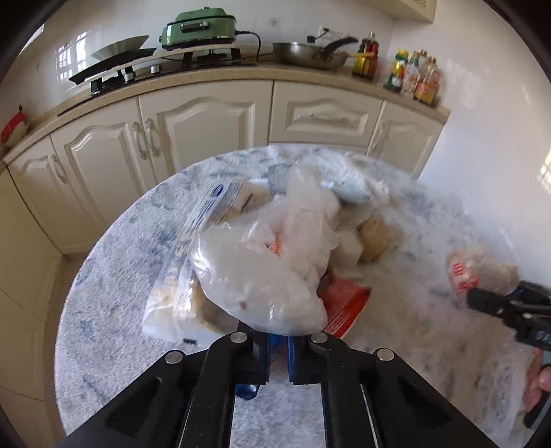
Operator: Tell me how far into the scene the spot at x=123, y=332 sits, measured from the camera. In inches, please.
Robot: The camera is 5in from the spot at x=123, y=332.
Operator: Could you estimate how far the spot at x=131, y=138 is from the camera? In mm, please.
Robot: Estimated at 511mm.
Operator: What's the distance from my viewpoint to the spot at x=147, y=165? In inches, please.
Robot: It's 24in away.
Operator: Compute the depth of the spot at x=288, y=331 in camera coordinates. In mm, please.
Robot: Looks like 83mm.
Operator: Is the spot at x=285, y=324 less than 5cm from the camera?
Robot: no
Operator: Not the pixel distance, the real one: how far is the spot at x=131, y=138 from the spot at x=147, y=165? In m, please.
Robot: Around 0.12m.
